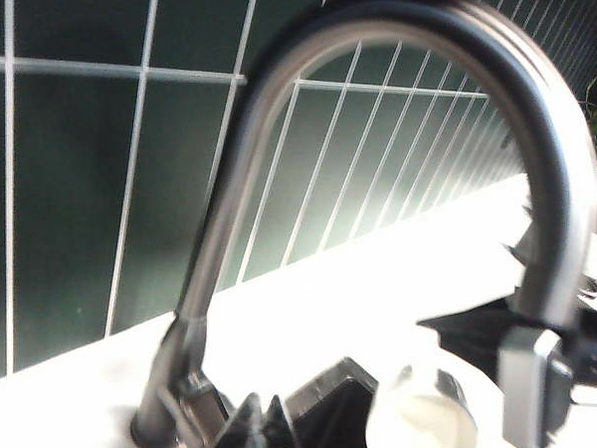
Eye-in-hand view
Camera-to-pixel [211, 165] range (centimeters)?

37.6 centimeters

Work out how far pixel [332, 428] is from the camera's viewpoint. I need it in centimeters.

54.9 centimeters

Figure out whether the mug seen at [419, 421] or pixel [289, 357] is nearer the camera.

the mug seen at [419, 421]

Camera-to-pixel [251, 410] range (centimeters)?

8.8 centimeters

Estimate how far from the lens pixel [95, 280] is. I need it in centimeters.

35.2 centimeters

